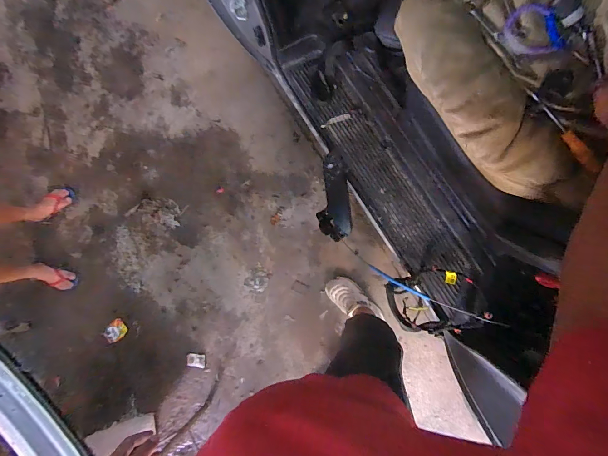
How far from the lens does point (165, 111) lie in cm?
155.7

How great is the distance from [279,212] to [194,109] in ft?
2.23

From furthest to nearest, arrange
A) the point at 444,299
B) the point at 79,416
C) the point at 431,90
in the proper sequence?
the point at 79,416, the point at 444,299, the point at 431,90

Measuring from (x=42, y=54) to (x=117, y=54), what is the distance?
470 millimetres

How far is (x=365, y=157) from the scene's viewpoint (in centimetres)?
97.8

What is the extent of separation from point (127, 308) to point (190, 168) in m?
0.76

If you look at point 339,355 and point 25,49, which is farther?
point 25,49

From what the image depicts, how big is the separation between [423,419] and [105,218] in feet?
5.79

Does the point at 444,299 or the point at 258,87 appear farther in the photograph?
the point at 258,87

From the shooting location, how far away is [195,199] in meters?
1.54

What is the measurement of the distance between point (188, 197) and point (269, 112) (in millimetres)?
571

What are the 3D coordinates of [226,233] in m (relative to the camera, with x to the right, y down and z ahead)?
(-0.370, 0.025, 1.520)

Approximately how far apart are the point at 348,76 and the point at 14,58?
203.8 centimetres

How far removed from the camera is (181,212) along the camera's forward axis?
1.55 m

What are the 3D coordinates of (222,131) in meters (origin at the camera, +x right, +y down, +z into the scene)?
(-0.399, -0.476, 1.530)

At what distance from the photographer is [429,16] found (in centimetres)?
50.7

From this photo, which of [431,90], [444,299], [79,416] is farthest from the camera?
[79,416]

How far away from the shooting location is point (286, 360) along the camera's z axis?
149.7 cm

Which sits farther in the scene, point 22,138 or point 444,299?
point 22,138

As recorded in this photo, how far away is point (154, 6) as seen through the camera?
161.0cm

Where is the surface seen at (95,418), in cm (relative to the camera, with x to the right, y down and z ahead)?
(-96.4, 87.8, 151.4)

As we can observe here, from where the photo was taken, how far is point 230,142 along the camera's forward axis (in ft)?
4.99

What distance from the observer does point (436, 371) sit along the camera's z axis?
133.0 centimetres
